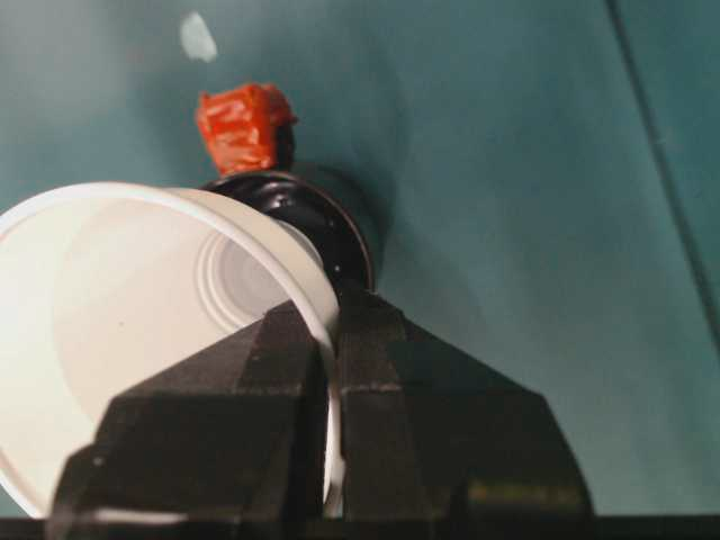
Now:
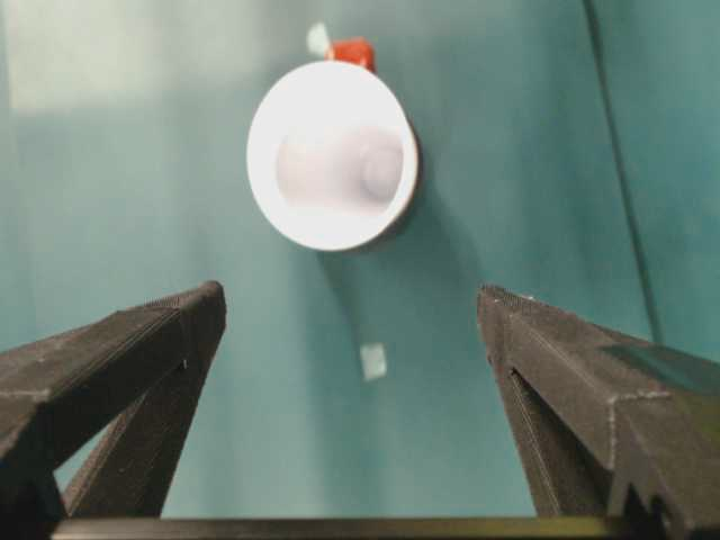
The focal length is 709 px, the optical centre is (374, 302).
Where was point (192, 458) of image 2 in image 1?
out of view
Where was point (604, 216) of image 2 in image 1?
[648, 211]
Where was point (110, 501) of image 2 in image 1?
on the gripper
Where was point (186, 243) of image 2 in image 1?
hidden
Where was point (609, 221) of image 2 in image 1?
[655, 217]
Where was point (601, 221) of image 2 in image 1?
[644, 219]
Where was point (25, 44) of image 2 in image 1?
out of view
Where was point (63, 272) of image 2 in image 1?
out of view
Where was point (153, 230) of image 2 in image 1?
hidden
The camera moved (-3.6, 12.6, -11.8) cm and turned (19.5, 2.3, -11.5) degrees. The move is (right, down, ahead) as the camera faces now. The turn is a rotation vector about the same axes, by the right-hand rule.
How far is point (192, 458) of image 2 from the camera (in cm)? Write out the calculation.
Same point in image 1: out of view, so can't triangulate
Estimated depth: about 38.8 cm
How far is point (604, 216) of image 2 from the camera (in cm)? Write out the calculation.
Same point in image 1: (648, 211)
Lens distortion: small
With the camera's turn undone = (648, 211) rotated by (-19.5, -2.3, 11.5) degrees = (611, 508)
Parallax in y = 508 - 216 = 292 px
Pixels from centre = 508 - 302 = 206 px
Depth = (focal length * move down - pixels from centre * move ahead) / parallax = (709 * 12.6 - 206 * (-11.8)) / 292 = (8933.4 - (-2430.8)) / 292 = 11364.2 / 292 = 38.9 cm
